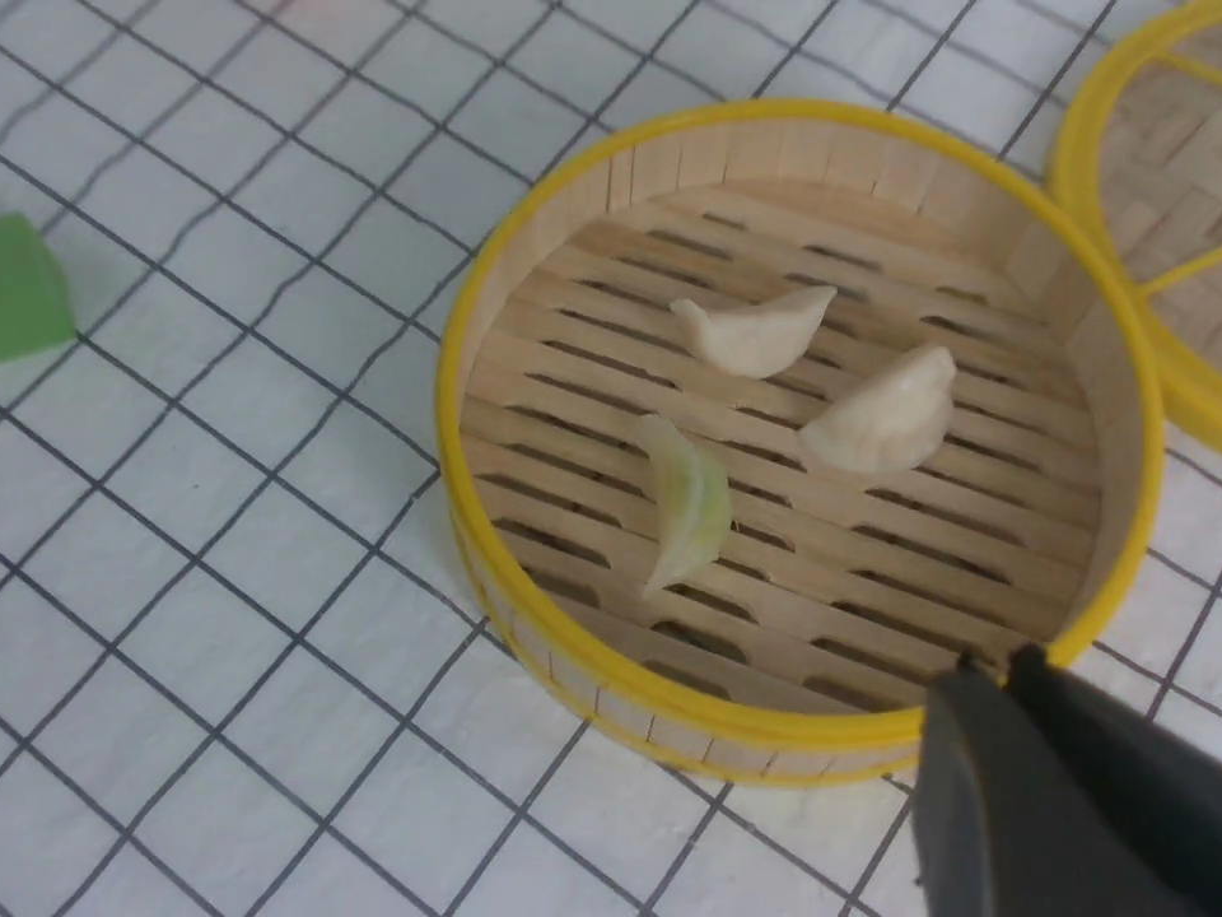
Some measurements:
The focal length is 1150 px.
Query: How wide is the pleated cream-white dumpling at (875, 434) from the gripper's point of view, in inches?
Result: around 1.8 in
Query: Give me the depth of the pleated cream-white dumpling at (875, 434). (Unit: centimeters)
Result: around 37.6 cm
